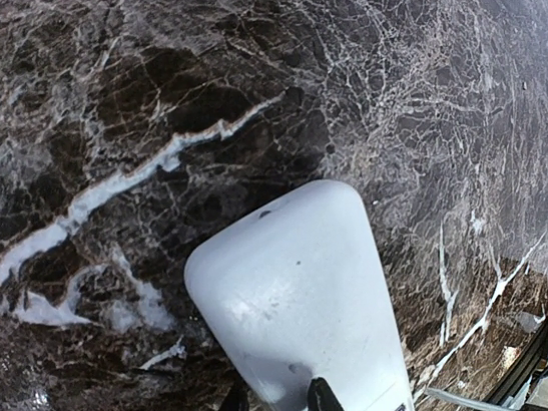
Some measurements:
> How far is point column 303, row 378 from me, looking through this camera (mm)? Tell me briefly.
Maybe 90 millimetres.
> which is deeper point column 281, row 49 or point column 42, row 141
Tell me briefly.
Probably point column 281, row 49.
> How far apart are point column 281, row 49 and point column 42, row 141 in real space, point to point (mm)? Tell me briefly.
70 millimetres or so.
> How far off is point column 303, row 378 from point column 84, row 244 (mm)? Tell me briefly.
Around 70 millimetres.
> distance from camera to point column 84, row 244 (mm)? Tell me briefly.
Looks like 76 millimetres.
> I'd like the distance from the camera to point column 119, row 333. I need it in mm. Answer in a sentence.
It's about 82 millimetres away.
> Guess how far point column 228, row 399 is from the lens. I need it in mm. Answer in a sentence.
The camera is 78 millimetres from point column 228, row 399.
